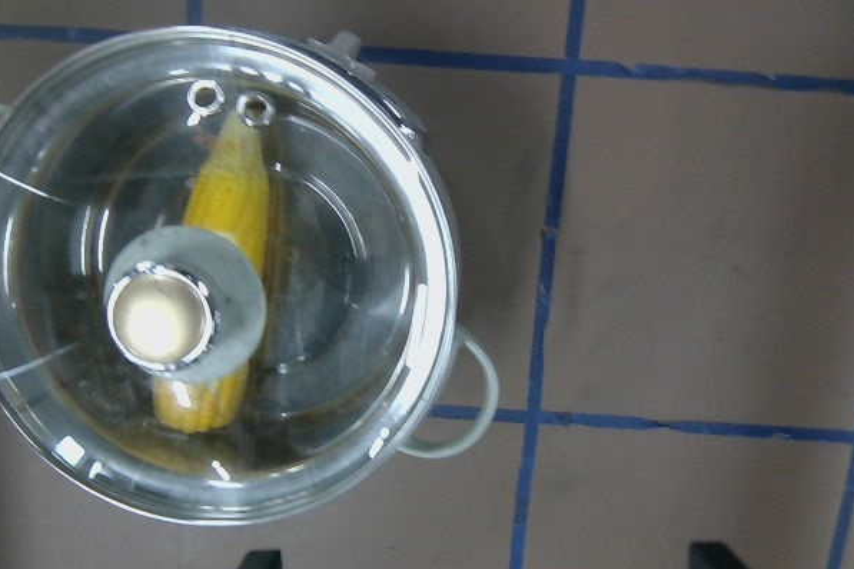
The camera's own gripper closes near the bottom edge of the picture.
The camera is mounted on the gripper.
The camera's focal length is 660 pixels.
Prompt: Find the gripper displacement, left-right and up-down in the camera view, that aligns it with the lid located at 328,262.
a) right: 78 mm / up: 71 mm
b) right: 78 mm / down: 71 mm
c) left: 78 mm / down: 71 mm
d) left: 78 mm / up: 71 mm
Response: d

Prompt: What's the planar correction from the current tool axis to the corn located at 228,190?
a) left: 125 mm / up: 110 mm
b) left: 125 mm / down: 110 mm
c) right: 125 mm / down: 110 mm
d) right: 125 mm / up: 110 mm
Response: a

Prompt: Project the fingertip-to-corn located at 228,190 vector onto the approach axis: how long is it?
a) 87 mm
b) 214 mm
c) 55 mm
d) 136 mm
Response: b

